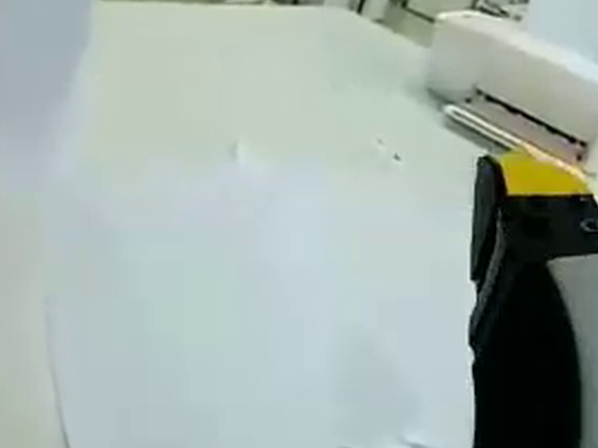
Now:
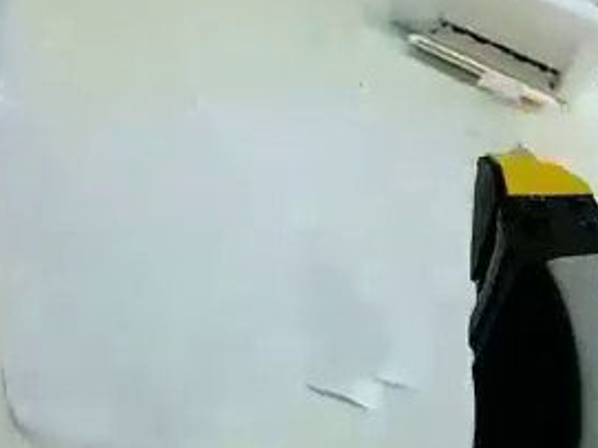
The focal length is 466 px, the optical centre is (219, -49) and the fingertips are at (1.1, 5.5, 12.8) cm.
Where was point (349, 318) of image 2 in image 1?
[380, 387]
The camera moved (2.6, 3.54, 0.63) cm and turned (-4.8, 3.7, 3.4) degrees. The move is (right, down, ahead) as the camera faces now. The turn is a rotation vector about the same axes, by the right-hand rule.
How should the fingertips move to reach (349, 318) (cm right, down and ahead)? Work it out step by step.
Same point in image 1: (380, 387)
Lens distortion: too large to triangulate
Depth by eye ≈ 20.0 cm
Right of the camera ≈ 7.6 cm
Down from the camera ≈ 21.5 cm
From the fingertips = (right, down, depth) − fingertips = (7.6, 21.5, 20.0) − (1.1, 5.5, 12.8) = (6.5, 16.0, 7.2) cm
Is that point where the fingertips would close? no
